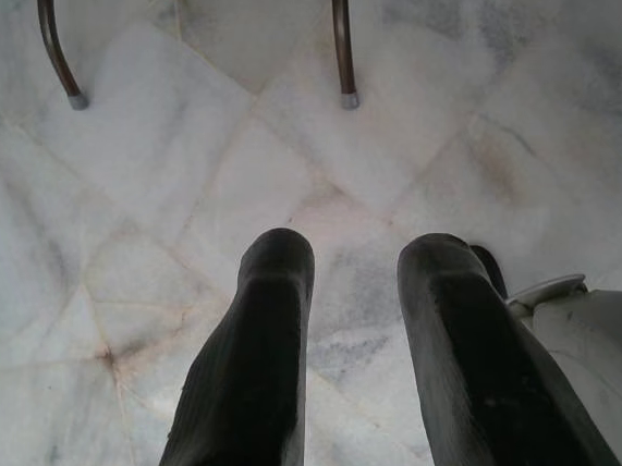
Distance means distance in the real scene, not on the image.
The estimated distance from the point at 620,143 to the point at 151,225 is 0.662 meters.
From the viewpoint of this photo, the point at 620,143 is 0.550 meters away.
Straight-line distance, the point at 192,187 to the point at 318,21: 0.302 meters.
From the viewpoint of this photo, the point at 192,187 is 0.669 meters away.
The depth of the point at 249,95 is 0.647 meters.
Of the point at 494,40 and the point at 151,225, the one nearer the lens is the point at 494,40.
